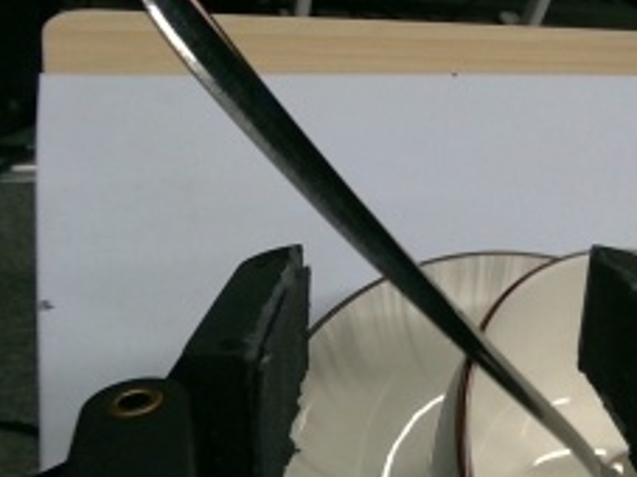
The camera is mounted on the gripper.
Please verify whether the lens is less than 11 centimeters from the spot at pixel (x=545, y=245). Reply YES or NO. NO
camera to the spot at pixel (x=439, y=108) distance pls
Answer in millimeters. 307 millimeters or so.
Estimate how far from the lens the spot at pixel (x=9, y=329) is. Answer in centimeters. It's roughly 95.5 centimeters from the lens.
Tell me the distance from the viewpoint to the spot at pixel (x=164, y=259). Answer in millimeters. Its depth is about 216 millimeters.
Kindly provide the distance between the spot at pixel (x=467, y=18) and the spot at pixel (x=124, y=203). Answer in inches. 74.3 inches
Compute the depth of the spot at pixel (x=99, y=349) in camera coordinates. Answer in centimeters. 19.0 centimeters or so.
